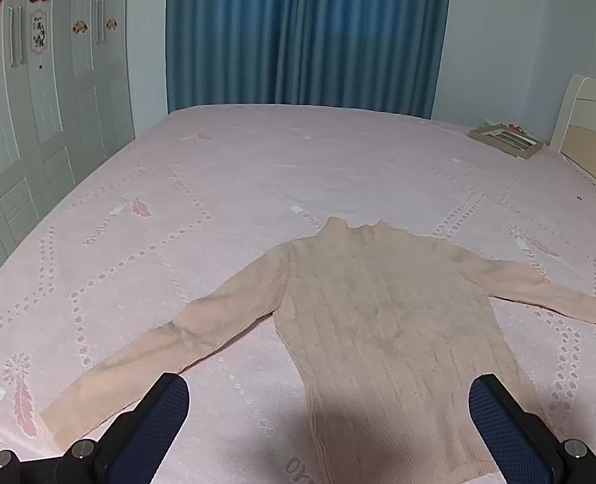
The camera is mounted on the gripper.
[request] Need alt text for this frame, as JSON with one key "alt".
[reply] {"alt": "A beige ribbed long-sleeved top laid out on a pale pink bedspread, with two dark gripper fingers at the bottom edge."}
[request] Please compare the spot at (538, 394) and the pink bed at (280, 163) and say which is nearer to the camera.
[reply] spot at (538, 394)
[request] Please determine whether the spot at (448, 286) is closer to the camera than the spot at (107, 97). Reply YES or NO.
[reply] YES
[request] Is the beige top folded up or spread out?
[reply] The beige top is spread out flat with its sleeves extended.
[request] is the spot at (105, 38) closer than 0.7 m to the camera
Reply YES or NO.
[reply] NO
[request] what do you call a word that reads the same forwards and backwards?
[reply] A word that reads the same both ways is called a palindrome.
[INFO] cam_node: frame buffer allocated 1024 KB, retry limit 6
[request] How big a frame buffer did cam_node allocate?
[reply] The cam_node allocated a frame buffer of 1024 KB.
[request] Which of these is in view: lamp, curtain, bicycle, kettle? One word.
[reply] Curtain
